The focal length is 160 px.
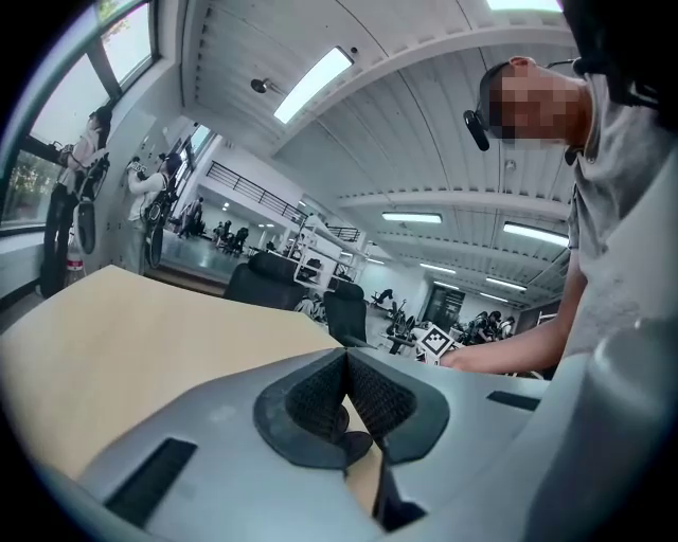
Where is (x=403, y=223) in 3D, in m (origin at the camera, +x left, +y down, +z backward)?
(-1.274, -1.003, -3.219)

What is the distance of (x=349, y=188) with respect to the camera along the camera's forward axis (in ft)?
10.464

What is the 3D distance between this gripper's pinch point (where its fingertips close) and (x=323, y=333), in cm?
69.8

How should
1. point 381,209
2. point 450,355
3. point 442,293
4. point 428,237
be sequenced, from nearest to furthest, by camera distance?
point 450,355 < point 381,209 < point 428,237 < point 442,293

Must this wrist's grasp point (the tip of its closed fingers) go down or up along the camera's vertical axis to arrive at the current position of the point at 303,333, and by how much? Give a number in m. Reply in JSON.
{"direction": "down", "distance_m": 0.224}

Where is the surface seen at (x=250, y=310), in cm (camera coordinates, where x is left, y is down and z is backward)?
(41.2, 17.8, -64.3)

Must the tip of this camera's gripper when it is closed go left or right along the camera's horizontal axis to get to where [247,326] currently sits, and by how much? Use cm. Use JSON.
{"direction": "left", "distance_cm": 35.5}

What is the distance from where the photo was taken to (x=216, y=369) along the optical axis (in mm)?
268

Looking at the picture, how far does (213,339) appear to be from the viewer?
0.354 metres

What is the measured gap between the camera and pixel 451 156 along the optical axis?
145.3cm

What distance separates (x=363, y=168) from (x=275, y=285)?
2.406 m

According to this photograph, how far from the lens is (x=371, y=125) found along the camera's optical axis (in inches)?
59.82

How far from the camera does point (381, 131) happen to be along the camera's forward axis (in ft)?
5.118

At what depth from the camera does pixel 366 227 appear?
4289 millimetres

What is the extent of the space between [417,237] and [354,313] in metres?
3.423

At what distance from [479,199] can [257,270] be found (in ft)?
9.090

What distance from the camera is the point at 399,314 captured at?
9.297 ft

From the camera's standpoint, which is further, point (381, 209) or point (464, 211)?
point (381, 209)

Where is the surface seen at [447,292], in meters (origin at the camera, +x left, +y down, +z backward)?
(-3.306, 0.696, -4.532)

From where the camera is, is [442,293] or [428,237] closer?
[428,237]

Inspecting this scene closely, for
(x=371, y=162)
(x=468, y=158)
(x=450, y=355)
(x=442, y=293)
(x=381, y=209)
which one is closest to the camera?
(x=450, y=355)

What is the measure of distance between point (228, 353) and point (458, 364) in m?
0.559

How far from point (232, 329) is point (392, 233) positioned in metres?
4.435

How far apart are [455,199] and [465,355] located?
2522 mm

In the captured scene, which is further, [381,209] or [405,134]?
[381,209]

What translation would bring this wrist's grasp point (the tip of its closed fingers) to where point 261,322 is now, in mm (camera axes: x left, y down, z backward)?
(340, 155, -479)

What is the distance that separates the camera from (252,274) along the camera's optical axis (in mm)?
990
